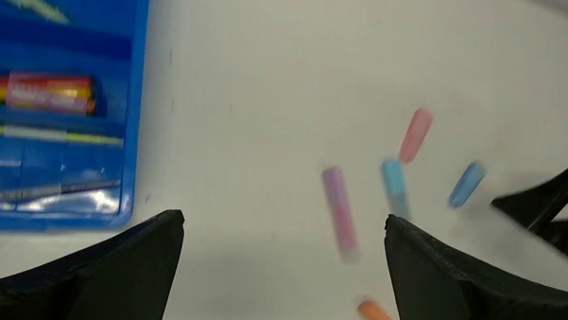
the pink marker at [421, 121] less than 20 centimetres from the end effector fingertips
no
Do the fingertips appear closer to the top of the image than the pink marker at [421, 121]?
no
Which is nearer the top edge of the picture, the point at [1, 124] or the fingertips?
the point at [1, 124]
